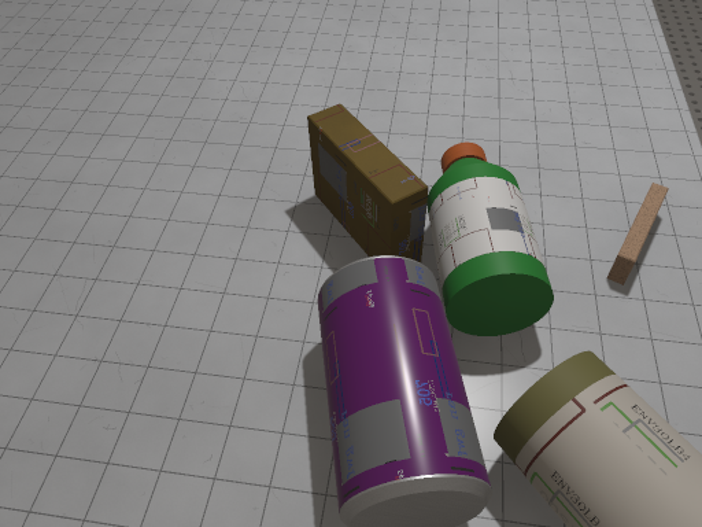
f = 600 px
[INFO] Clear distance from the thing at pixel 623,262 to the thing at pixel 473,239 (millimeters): 50 millimetres
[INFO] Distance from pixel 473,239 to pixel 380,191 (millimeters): 57 millimetres
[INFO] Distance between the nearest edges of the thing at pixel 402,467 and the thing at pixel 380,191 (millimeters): 31 millimetres
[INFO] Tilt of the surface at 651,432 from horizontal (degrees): 17 deg
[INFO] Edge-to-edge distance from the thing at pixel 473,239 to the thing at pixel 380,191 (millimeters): 5 millimetres
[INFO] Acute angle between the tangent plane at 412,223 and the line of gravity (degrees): 0 deg
